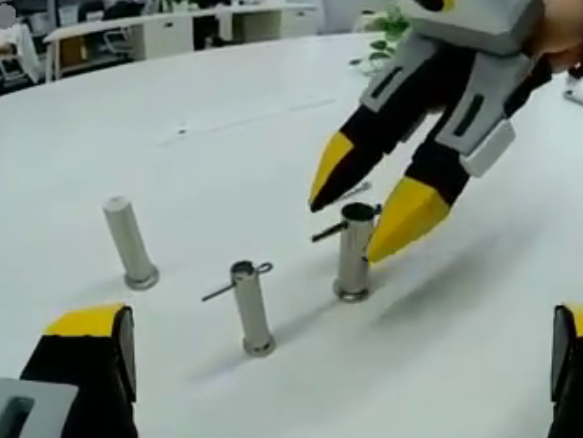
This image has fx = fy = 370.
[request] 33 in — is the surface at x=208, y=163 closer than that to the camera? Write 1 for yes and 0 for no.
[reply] 1
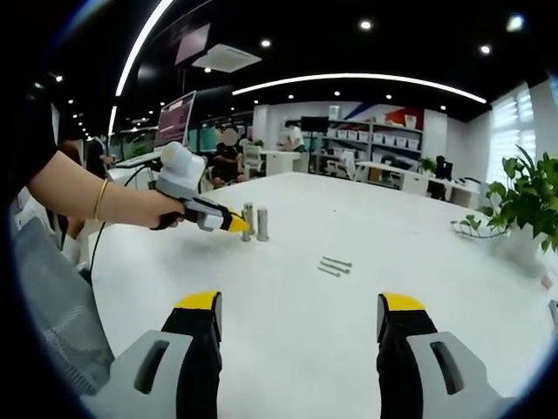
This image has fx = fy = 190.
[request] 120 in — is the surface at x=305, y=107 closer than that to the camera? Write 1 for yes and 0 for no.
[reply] 0
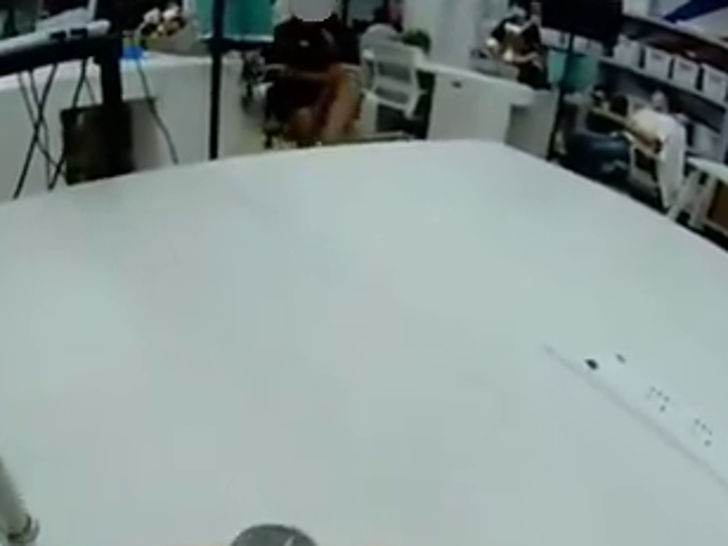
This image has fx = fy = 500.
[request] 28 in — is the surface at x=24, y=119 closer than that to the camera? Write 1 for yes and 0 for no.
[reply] 0
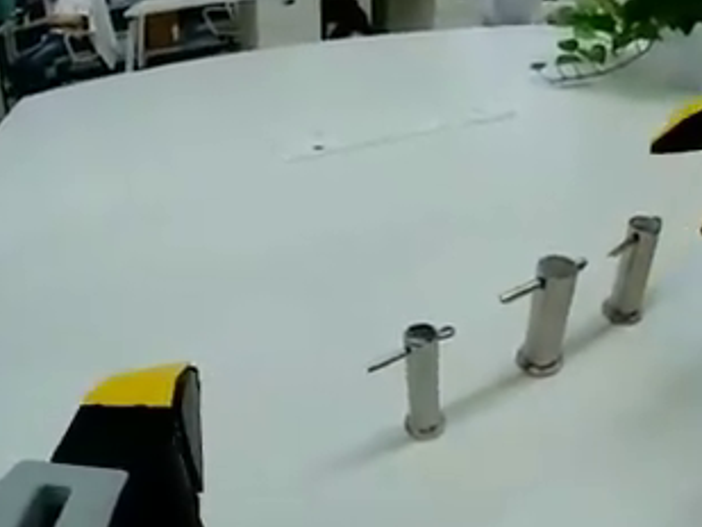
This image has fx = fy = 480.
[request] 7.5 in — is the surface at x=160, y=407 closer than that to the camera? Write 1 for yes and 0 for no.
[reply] 1
